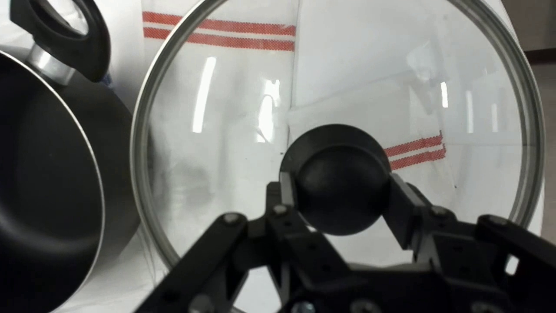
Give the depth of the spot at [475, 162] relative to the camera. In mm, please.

318 millimetres.

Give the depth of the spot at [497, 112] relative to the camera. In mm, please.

310 millimetres.

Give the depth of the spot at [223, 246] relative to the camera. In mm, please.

102 millimetres.

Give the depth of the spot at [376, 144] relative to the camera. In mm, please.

176 millimetres.

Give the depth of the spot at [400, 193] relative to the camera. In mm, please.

146 millimetres.

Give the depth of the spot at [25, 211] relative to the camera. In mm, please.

370 millimetres.

